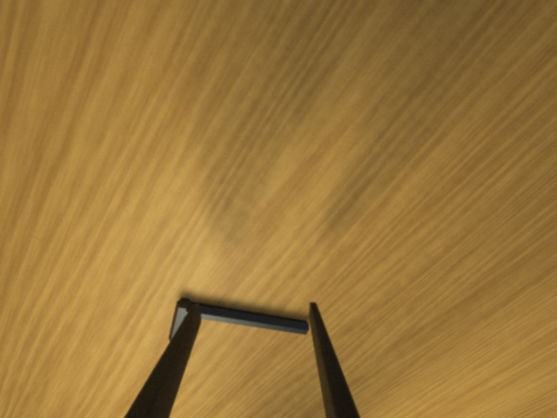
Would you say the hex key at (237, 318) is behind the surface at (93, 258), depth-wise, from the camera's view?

Yes.

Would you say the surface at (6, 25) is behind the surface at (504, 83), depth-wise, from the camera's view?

No.

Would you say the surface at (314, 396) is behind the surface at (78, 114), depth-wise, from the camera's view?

Yes.

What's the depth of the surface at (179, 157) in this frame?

About 4.1 inches.

